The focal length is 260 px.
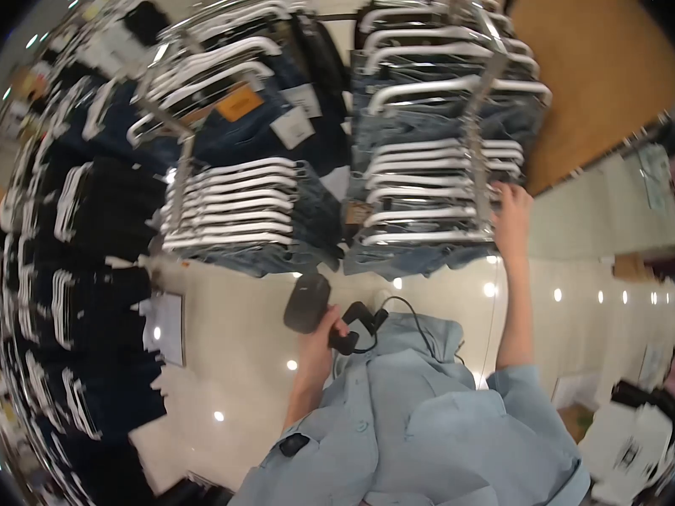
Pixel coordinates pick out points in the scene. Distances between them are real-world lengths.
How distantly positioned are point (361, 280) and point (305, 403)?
1.253 meters

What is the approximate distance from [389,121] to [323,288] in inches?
12.22

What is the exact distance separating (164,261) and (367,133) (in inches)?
83.52

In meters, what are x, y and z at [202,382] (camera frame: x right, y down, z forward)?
(-1.085, 1.023, 1.697)

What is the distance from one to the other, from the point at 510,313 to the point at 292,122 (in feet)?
2.019

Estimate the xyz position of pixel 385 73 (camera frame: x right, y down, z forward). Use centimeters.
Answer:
(8.2, -31.3, 37.0)

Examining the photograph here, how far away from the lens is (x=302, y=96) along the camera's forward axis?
1.800 ft

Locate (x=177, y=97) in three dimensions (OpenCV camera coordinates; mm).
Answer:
(-321, -317, 380)

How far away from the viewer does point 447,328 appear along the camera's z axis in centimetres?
50.4

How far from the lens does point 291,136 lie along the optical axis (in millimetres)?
599

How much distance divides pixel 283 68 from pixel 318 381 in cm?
61.2

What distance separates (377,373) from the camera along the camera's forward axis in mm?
348

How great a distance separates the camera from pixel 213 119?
18.67 inches

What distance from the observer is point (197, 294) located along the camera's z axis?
173.0 centimetres

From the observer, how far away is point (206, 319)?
1749 millimetres

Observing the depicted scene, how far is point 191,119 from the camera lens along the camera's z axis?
1.461 ft

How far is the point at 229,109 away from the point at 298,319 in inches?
17.83

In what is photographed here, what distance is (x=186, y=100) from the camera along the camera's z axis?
441 millimetres
